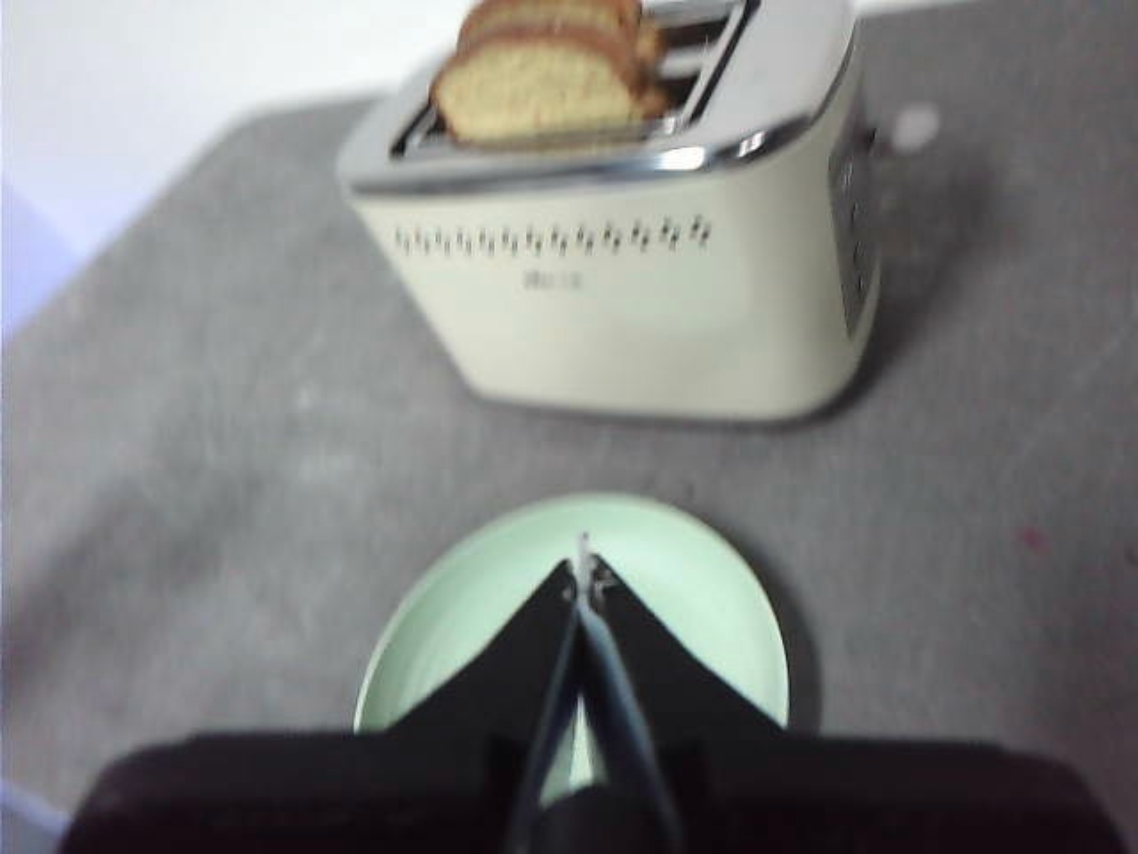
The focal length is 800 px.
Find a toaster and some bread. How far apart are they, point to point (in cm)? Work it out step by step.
Toaster: pixel (678, 265), depth: about 34.9 cm
Bread: pixel (520, 80), depth: about 35.9 cm
Gap across the image: about 10.9 cm
Depth gap = 35.9 - 34.9 = 1.0 cm
Distance = sqrt(gap across the image^2 + depth gap^2) = sqrt(10.9^2 + 1.0^2) = 10.9 cm
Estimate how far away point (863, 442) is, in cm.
41.2
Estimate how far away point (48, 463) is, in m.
0.644
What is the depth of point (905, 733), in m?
0.320
